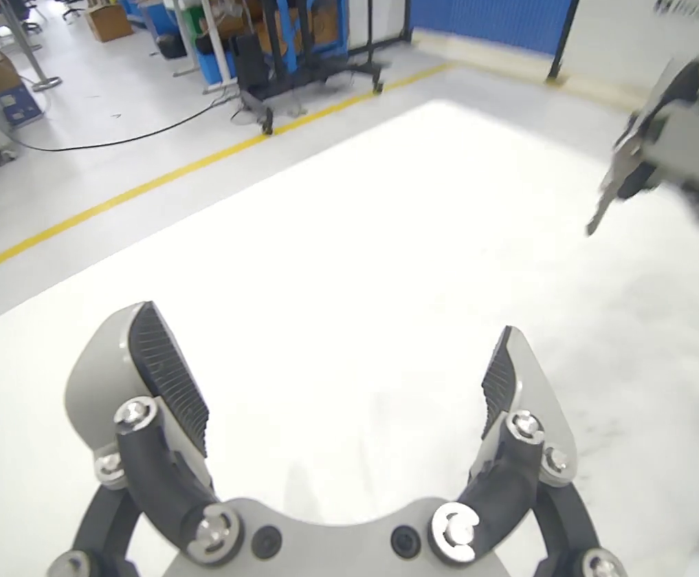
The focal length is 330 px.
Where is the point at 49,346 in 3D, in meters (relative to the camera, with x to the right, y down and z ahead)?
(-0.301, 0.057, 0.309)

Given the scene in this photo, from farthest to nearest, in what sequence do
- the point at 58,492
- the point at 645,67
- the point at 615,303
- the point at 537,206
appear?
the point at 645,67
the point at 537,206
the point at 615,303
the point at 58,492

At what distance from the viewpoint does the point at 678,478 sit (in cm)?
22.8

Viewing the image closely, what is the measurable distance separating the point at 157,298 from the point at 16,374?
0.146 metres

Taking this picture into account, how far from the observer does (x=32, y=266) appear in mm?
1467

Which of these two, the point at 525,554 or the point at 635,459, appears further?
the point at 635,459

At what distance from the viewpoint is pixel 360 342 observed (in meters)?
0.314

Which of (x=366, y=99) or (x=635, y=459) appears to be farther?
(x=366, y=99)

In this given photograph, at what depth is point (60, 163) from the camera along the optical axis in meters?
2.084

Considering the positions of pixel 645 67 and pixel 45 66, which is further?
pixel 45 66

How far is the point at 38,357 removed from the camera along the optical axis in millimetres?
300

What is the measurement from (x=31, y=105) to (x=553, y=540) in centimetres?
402.5

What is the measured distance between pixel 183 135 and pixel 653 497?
9.006 ft

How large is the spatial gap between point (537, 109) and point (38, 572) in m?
3.011

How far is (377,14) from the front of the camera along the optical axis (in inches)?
116.81

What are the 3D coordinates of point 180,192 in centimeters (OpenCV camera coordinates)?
(-93.3, -53.1, 181.9)

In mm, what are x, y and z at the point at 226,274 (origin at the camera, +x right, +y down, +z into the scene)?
(-139, -16, 372)

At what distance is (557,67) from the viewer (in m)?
2.488

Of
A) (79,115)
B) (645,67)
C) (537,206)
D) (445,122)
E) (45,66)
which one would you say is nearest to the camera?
(537,206)

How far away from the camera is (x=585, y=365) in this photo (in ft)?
0.967

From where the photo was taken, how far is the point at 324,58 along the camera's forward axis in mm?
2659

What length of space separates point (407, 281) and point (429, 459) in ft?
0.603

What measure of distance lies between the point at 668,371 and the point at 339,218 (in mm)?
383
